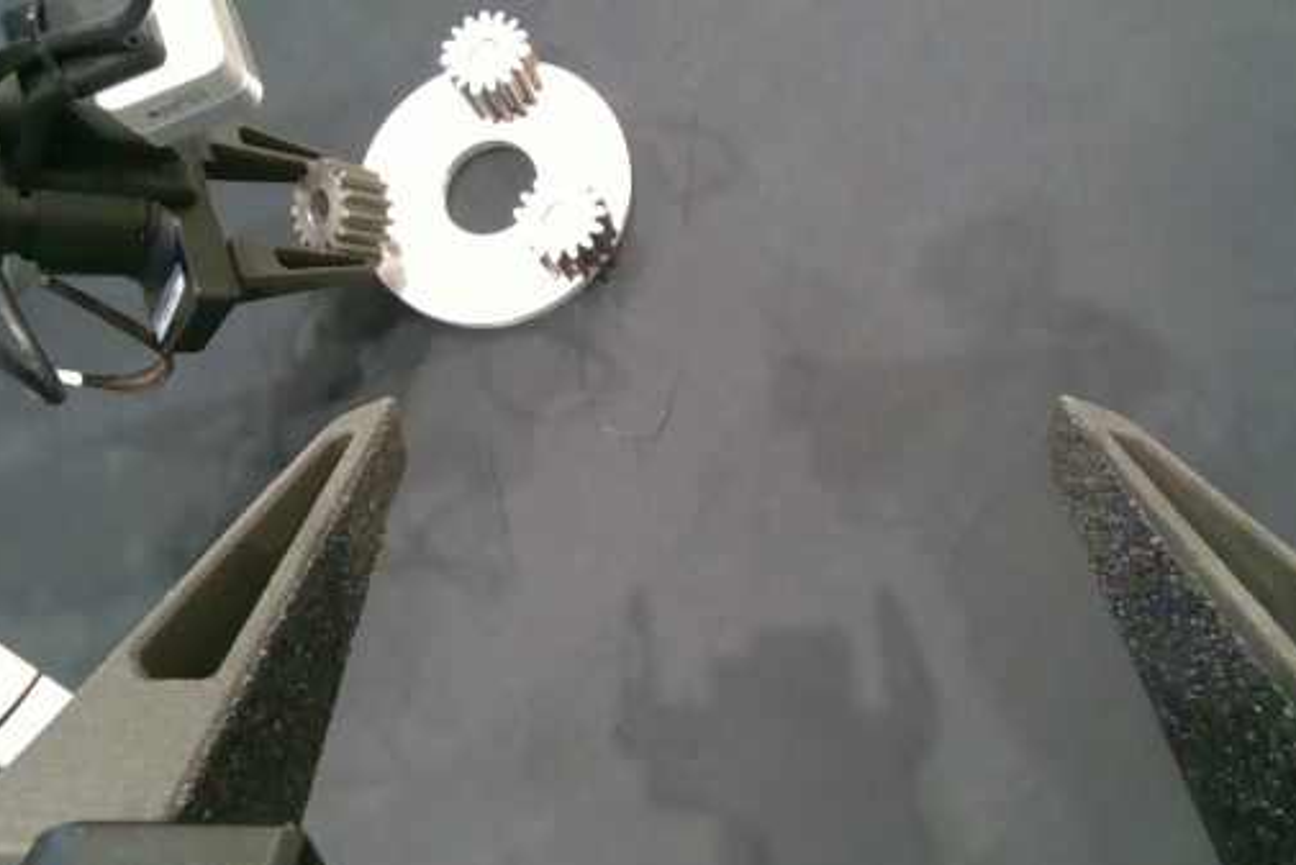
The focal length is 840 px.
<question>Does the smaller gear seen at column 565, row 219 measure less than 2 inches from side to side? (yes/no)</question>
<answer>yes</answer>
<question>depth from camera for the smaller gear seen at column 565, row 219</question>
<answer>The depth is 37.2 centimeters.</answer>
